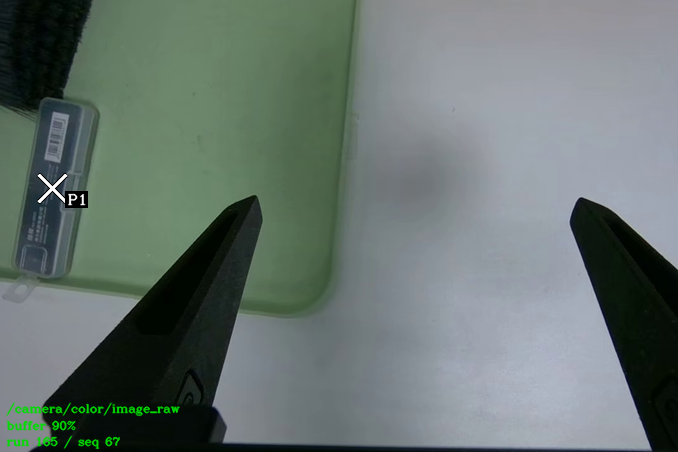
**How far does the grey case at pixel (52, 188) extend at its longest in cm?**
12.7

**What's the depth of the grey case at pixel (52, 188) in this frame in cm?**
28.4

